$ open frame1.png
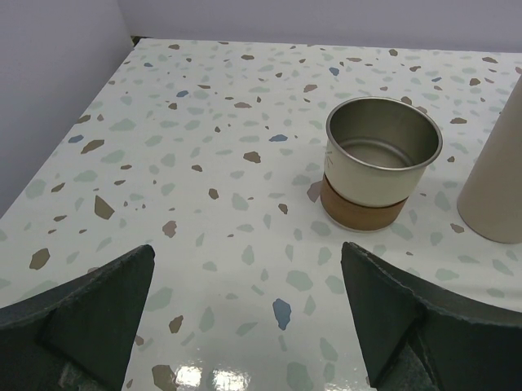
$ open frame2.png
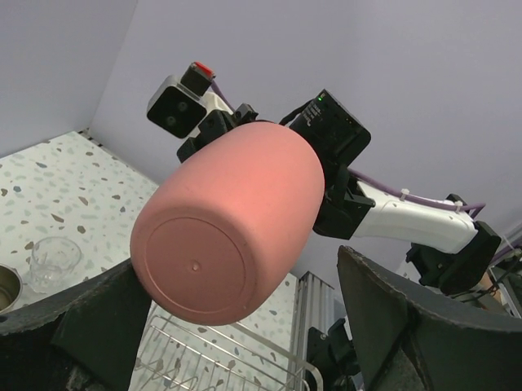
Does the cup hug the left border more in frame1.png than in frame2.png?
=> no
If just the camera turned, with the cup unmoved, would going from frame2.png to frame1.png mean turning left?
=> yes
